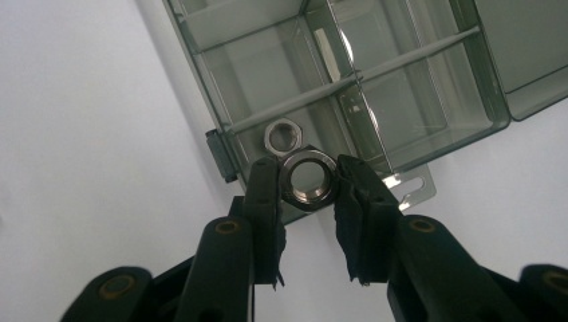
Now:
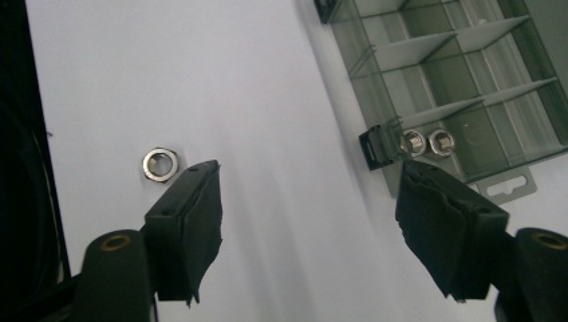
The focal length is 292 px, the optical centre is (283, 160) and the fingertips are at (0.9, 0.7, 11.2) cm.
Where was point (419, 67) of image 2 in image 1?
[302, 20]
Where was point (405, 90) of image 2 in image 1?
[281, 58]
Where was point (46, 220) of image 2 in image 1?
out of view
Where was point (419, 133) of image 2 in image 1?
[294, 123]
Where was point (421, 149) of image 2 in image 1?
[295, 145]
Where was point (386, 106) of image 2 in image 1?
[215, 103]
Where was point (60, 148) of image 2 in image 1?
out of view
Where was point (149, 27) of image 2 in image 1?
out of view
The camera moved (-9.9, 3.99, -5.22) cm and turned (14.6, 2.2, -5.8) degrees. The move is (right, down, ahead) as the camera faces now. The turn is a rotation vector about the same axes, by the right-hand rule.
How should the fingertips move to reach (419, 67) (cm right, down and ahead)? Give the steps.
Match in image 1: (302, 20)
Lens distortion: small
Corrected for the turn = (302, 20) rotated by (-14.6, -2.2, 5.8) degrees = (299, 105)
Shift in x = 299 - 419 = -120 px
Pixels from centre = 299 - 283 = 16 px
Depth = (focal length * move right - pixels from centre * move ahead) / shift = (292 * (-9.9) - 16 * (-5.22)) / (-120) = (-2890.8 - (-83.52)) / (-120) = -2807.28 / (-120) = 23.4 cm
Right of the camera = (x - centre x) * depth / focal length = (419 - 283) * 23.4 / 292 = 10.9 cm
Down from the camera = (y - centre y) * depth / focal length = (67 - 160) * 23.4 / 292 = -7.5 cm
Offset = (right, down, depth) - fingertips = (10.9, -7.5, 23.4) - (0.9, 0.7, 11.2) = (10.0, -8.2, 12.2) cm
Between the fingers? no
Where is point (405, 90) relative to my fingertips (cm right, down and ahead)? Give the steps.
Match in image 1: (281, 58)
Lens distortion: small
Corrected for the turn = (281, 58) rotated by (-14.6, -2.2, 5.8) degrees = (276, 136)
Shift in x = 276 - 405 = -129 px
Pixels from centre = 276 - 283 = -7 px
Depth = (focal length * move right - pixels from centre * move ahead) / shift = (292 * (-9.9) - (-7) * (-5.22)) / (-129) = (-2890.8 - 36.54) / (-129) = -2927.34 / (-129) = 22.7 cm
Right of the camera = (x - centre x) * depth / focal length = (405 - 283) * 22.7 / 292 = 9.5 cm
Down from the camera = (y - centre y) * depth / focal length = (90 - 160) * 22.7 / 292 = -5.4 cm
Offset = (right, down, depth) - fingertips = (9.5, -5.4, 22.7) - (0.9, 0.7, 11.2) = (8.6, -6.1, 11.5) cm
Between the fingers? no
